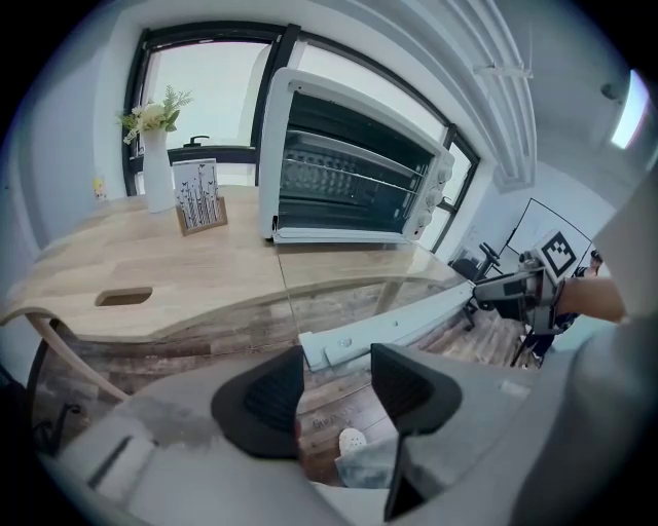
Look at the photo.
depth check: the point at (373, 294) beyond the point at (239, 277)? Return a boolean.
true
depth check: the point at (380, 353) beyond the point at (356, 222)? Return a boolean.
false
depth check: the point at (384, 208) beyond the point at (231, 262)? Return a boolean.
true
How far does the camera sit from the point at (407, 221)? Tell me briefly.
Depth: 14.5 inches.
